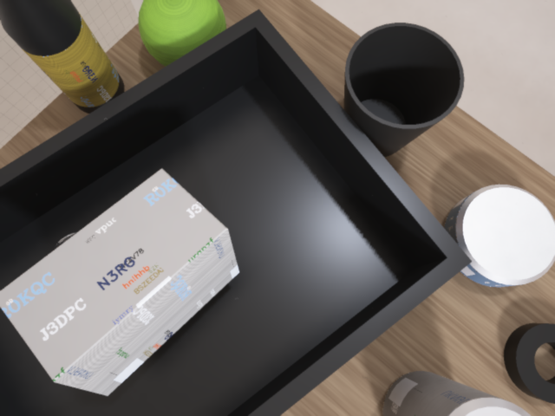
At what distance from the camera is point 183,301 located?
0.280 m

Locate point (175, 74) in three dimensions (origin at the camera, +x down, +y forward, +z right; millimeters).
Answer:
(-106, 335, -81)

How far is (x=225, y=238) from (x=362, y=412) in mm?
195

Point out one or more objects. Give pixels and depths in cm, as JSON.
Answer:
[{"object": "box", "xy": [120, 285], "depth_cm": 24.3}]

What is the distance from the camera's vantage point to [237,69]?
0.382 m

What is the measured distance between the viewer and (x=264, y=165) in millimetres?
392

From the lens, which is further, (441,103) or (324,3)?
(324,3)

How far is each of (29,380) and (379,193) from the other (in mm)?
324

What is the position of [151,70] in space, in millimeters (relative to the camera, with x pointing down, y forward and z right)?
(-137, 419, -126)

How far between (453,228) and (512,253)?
0.048 metres

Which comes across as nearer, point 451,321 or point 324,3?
point 451,321

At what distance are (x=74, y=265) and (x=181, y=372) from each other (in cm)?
14.8

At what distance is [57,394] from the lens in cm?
34.3

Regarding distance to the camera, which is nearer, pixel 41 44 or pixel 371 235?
pixel 41 44

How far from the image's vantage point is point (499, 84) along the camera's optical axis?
1.463m

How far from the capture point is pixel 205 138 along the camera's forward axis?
399 millimetres

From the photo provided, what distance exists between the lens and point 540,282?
371 mm

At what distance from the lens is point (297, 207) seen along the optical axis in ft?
1.256
